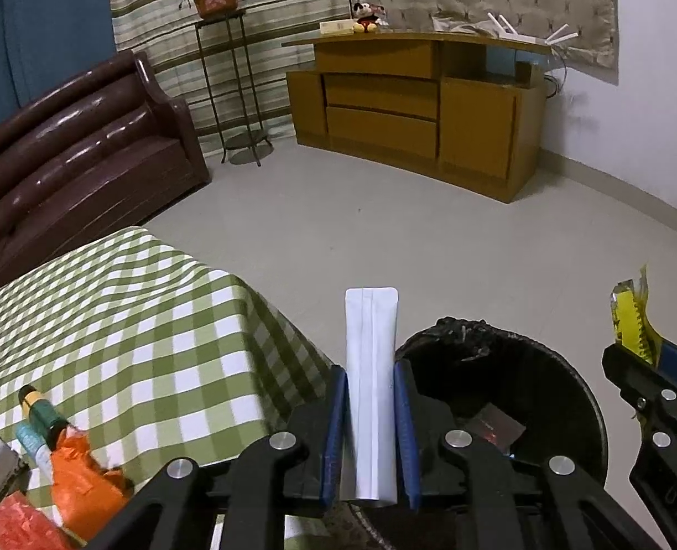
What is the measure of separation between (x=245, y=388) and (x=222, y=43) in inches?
78.00

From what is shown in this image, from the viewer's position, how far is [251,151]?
1.806m

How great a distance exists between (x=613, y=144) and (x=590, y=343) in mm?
986

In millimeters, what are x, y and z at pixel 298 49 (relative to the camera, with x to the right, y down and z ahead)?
(-263, -1311, 1657)

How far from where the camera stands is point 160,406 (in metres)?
0.137

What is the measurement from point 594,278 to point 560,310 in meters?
0.220

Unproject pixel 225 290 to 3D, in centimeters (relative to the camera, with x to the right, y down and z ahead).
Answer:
(-6.9, 0.9, 20.0)

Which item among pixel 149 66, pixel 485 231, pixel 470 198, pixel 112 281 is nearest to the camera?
pixel 112 281

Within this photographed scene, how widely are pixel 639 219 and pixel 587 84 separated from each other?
63.6cm

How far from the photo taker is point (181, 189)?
5.181 ft

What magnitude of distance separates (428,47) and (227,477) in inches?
50.26

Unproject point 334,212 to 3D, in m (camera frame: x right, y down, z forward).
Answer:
(-0.017, -0.235, 1.274)

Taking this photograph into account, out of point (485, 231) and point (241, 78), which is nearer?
point (485, 231)

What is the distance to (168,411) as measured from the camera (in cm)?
13.4

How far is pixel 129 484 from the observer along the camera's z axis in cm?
11.1

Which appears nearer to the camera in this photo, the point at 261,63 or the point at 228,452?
the point at 228,452

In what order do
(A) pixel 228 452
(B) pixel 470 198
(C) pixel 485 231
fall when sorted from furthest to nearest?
1. (B) pixel 470 198
2. (C) pixel 485 231
3. (A) pixel 228 452

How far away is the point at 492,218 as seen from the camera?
3.691 feet

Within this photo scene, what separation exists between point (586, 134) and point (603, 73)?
0.308 m

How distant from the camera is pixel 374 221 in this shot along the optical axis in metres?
1.200

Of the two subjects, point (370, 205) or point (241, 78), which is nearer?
point (370, 205)

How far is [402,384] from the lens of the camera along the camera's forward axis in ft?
0.323

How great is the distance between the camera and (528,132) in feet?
3.452
